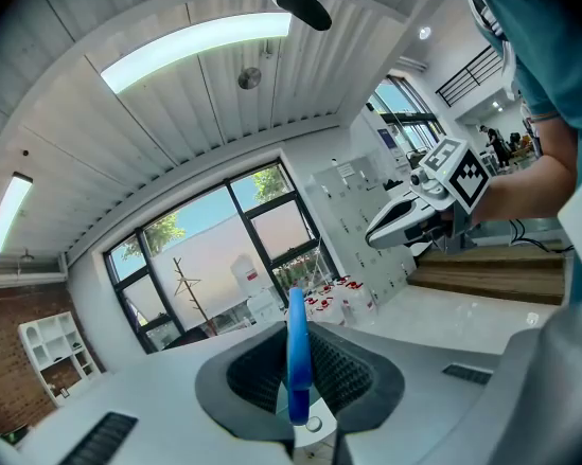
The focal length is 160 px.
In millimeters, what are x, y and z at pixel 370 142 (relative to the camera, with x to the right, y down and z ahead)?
(1654, -1924, 2937)

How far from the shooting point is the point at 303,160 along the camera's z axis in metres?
2.63

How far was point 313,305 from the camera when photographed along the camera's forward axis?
6.240ft

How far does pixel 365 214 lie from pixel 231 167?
85.23 inches

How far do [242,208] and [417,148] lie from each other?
5.05 meters

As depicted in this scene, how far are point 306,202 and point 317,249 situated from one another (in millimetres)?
821

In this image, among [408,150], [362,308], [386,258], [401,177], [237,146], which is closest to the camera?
[362,308]

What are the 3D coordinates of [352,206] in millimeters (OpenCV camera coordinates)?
(819, -362, 2046)

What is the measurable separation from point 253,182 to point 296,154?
89.6 cm

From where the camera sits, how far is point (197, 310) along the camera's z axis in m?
2.31

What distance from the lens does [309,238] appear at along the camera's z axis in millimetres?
2784

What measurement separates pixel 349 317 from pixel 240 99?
318.7 centimetres

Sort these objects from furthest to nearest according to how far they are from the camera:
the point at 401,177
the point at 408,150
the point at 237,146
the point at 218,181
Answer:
1. the point at 408,150
2. the point at 401,177
3. the point at 218,181
4. the point at 237,146

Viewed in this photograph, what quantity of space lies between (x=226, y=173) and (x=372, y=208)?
233.6 centimetres

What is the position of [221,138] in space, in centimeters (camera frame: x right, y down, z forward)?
(-106.6, -145.4, 216.6)

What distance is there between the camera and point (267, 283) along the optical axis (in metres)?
2.51

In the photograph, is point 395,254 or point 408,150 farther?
point 408,150

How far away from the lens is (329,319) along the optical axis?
1.66m

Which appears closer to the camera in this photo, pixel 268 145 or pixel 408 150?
pixel 268 145

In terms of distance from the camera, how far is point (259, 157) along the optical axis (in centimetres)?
256.0

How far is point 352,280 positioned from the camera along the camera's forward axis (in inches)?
82.87

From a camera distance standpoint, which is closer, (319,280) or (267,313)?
(267,313)

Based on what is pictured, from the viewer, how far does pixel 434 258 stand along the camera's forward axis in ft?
5.97
